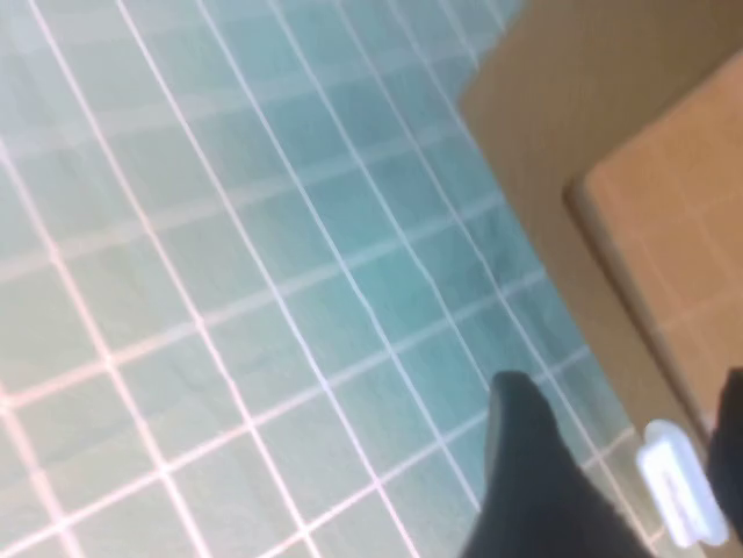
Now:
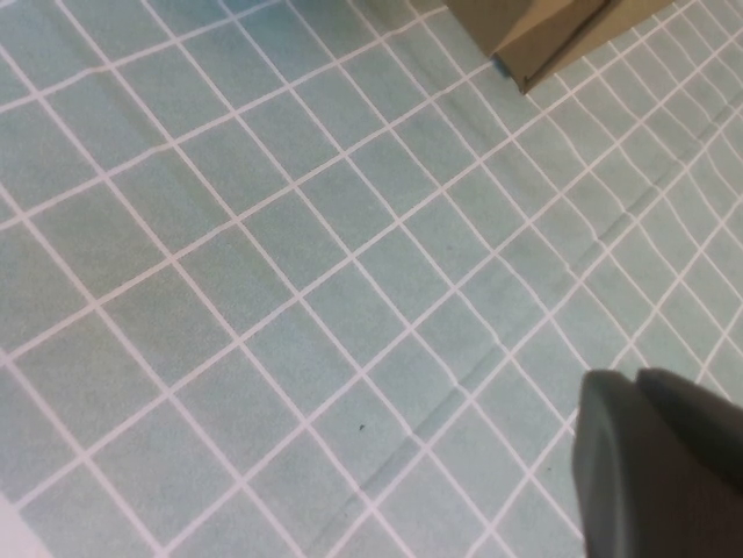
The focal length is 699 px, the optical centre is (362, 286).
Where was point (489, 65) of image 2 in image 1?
out of view
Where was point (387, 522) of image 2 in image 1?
out of view
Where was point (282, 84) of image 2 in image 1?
out of view
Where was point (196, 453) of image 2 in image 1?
out of view
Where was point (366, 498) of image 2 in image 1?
out of view
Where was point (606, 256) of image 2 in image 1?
out of view
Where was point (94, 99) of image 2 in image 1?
out of view
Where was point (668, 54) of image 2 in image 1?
out of view
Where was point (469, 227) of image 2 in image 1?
out of view
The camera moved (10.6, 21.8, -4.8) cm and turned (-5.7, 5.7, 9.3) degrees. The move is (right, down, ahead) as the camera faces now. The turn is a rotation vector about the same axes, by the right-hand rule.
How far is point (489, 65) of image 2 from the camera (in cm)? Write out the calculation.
Same point in image 1: out of view, so can't triangulate
Depth by eye ≈ 46.5 cm
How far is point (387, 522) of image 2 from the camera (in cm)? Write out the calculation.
Same point in image 1: out of view, so can't triangulate
Depth by eye ≈ 31.4 cm
